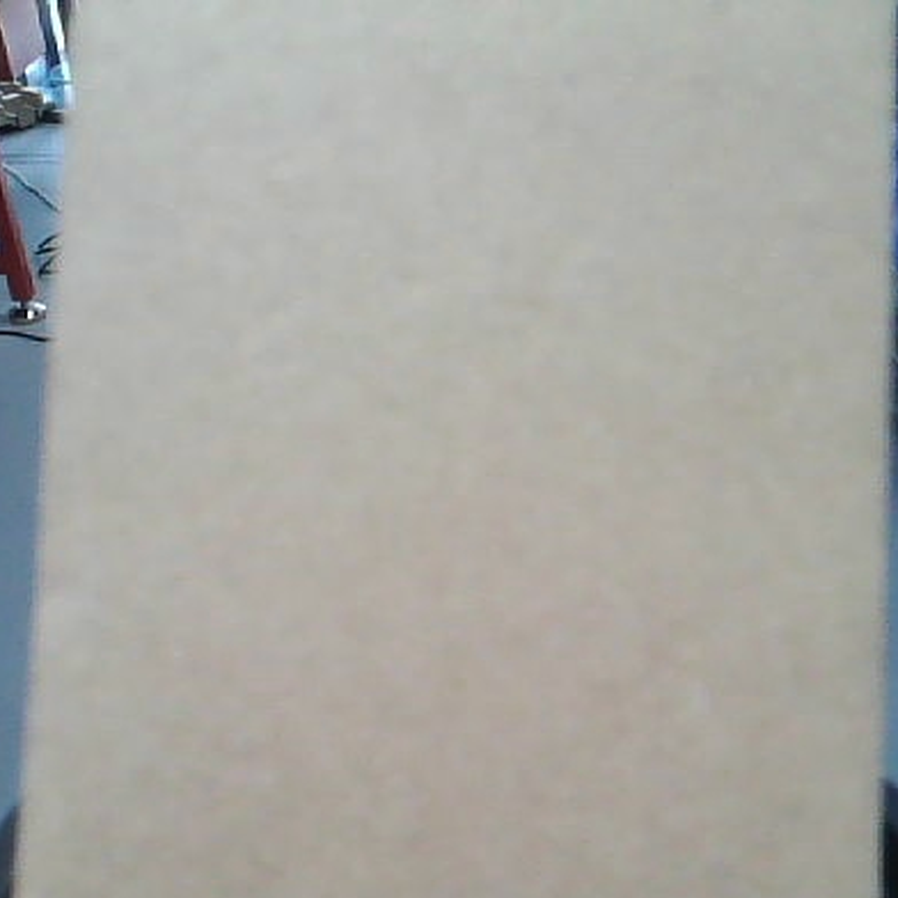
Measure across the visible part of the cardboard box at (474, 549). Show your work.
Real size ≈ 5.3 cm
Endpoints: (40, 542), (885, 557)
Apparent size = √((885 − 40)² + (557 − 542)²) = 845 px
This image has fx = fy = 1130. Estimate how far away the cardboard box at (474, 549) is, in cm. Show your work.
Depth = focal length × real size ÷ apparent size = 1130 × 5.3 ÷ 845 = 7.1 cm
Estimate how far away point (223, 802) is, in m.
0.07
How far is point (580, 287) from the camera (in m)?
0.07
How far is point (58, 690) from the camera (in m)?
0.07
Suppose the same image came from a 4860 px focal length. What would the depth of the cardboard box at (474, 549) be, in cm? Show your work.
Depth = focal length × real size ÷ apparent size = 4860 × 5.3 ÷ 845 = 30.5 cm
